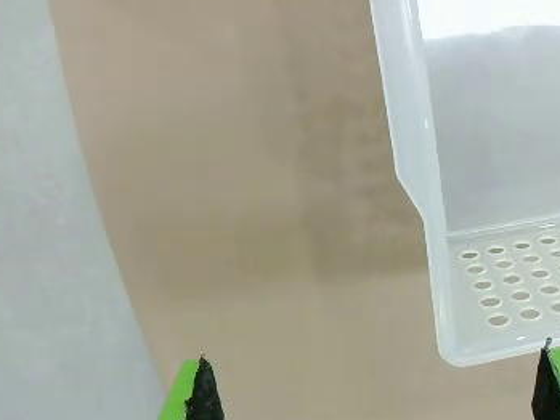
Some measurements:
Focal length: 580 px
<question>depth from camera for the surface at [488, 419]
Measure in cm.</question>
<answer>28.7 cm.</answer>
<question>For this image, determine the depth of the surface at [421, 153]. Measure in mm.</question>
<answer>165 mm.</answer>
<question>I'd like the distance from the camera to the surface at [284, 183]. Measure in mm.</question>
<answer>248 mm.</answer>
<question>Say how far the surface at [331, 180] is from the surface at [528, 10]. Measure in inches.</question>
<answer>4.3 in.</answer>
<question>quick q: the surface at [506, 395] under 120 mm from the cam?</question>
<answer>No.</answer>
